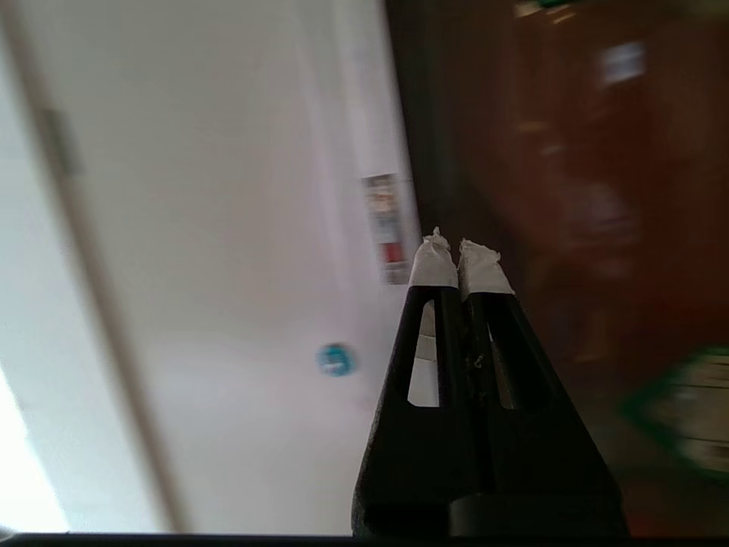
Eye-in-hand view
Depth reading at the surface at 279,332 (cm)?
Close to 78.1 centimeters.
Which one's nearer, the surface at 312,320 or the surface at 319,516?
That would be the surface at 312,320.
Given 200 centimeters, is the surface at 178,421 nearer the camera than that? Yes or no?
yes
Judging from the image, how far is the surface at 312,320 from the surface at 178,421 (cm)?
Looks like 40.8 centimeters.
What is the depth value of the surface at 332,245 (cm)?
I'd estimate 68.9 centimeters.
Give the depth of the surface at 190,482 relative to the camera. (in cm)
Around 101.0 centimeters.
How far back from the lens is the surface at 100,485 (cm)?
It's 109.7 centimeters away.
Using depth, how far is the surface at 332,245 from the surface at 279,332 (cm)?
Straight line: 18.2 centimeters.
